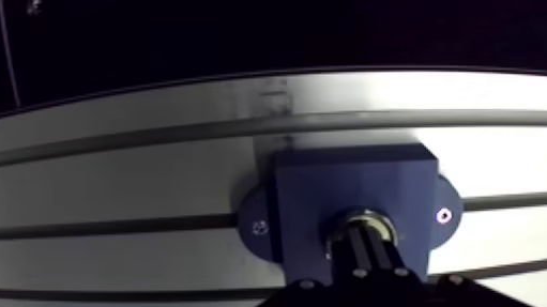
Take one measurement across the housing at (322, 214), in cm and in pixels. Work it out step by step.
Real size: about 11.8 cm
Endpoints: (236, 218), (462, 208)
Size in pixels = sqrt((462 - 236)^2 + (218 - 208)^2) = 226 px
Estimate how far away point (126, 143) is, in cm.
20.3
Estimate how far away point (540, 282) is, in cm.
24.1
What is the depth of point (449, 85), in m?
0.185
